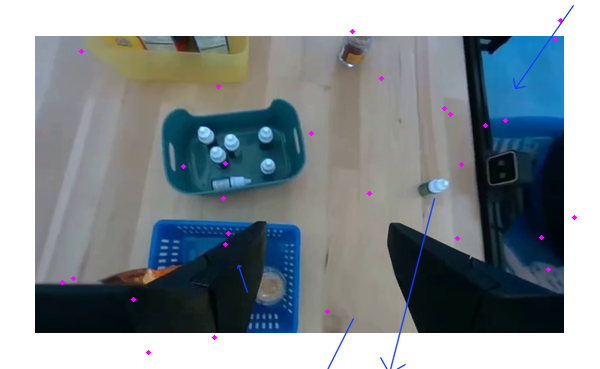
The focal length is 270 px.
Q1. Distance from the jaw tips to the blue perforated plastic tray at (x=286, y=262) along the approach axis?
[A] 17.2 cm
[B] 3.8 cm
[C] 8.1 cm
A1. A

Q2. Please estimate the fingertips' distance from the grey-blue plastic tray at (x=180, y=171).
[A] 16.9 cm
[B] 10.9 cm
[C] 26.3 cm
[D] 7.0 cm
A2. C

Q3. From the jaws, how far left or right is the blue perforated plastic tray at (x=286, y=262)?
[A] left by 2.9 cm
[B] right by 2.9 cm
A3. A

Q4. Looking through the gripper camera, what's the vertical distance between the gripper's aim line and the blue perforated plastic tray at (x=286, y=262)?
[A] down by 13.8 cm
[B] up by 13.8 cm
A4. A

